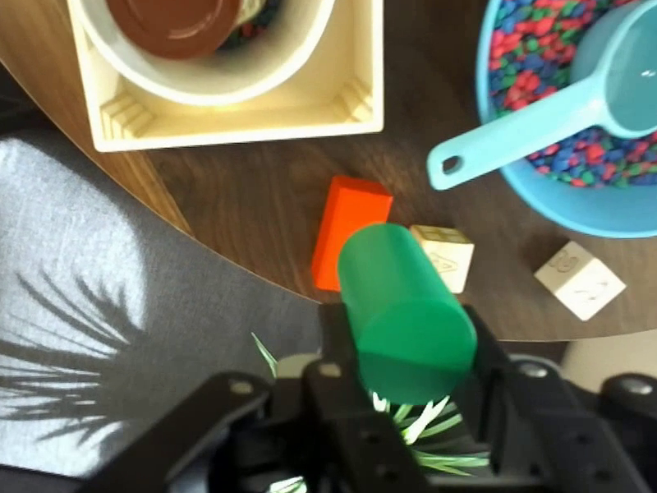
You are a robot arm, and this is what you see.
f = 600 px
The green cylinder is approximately 1.0 inches in width.
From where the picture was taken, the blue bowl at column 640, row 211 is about 12.2 inches away.
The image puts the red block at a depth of 12.6 inches.
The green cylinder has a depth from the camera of 5.4 inches.
